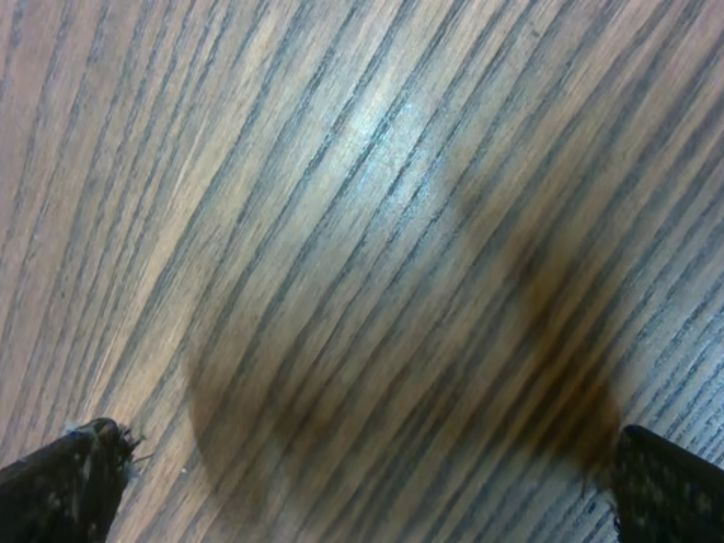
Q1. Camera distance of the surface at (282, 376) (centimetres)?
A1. It's 11.5 centimetres away.

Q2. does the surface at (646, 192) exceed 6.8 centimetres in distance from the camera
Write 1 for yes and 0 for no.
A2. 1

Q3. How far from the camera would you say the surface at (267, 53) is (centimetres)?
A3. Somewhere near 10.4 centimetres.

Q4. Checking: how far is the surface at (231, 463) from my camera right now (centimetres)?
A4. Depth: 12.2 centimetres.

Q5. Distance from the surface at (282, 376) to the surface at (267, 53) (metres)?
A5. It's about 0.071 metres.

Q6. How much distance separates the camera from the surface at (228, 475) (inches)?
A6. Looks like 4.8 inches.

